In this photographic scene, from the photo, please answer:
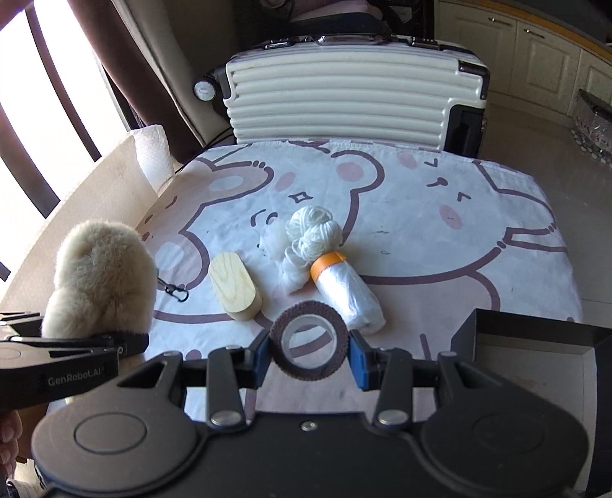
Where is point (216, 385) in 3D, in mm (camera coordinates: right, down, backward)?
(-26, 32, -70)

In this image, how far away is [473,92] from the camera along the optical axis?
0.342 metres

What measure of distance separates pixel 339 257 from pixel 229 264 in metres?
0.135

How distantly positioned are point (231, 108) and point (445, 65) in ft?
1.299

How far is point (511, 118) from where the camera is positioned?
0.871m

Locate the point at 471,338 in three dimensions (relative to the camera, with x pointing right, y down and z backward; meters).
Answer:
(0.131, 0.059, -0.201)

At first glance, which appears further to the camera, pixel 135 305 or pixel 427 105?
pixel 427 105

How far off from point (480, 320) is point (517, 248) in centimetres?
18.4

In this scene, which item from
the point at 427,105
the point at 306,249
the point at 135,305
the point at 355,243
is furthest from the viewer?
the point at 427,105

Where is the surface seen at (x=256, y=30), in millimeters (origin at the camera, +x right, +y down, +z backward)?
(-147, -622, -550)

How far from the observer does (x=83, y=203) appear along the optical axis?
34.1 cm

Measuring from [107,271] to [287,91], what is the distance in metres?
0.431

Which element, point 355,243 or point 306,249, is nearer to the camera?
point 306,249

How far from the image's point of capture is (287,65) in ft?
1.283

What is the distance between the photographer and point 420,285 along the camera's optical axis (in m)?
0.308

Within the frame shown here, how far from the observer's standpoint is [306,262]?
1.012ft

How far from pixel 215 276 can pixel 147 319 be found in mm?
159

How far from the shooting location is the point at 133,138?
0.405 m

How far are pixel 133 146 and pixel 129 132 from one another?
28 mm

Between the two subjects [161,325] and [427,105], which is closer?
[161,325]

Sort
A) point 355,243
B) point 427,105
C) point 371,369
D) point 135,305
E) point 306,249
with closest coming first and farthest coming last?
point 371,369, point 135,305, point 306,249, point 355,243, point 427,105

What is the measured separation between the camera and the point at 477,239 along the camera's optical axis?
33.3 cm

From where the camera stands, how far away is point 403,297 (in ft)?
0.993
